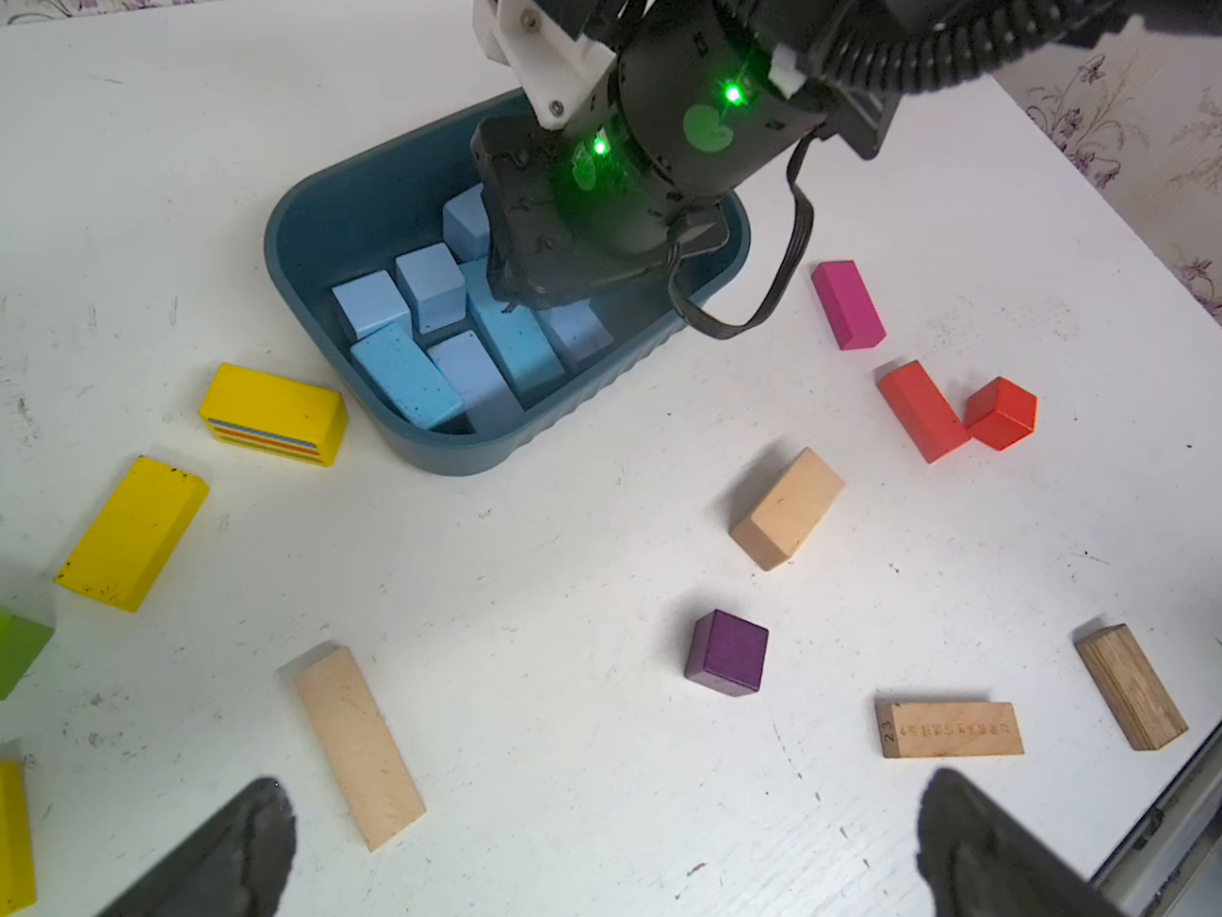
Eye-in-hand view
Listing the plain wood block at pixel (366, 763) and the yellow block at pixel (127, 543) by position from left to right, someone accidentally reversed the order. Which ended up first, the plain wood block at pixel (366, 763) or the yellow block at pixel (127, 543)?
the plain wood block

Using pixel coordinates with the origin at the top-left corner, does the plain wood block at pixel (366, 763) have a smaller x value than the yellow block at pixel (127, 543)?
no

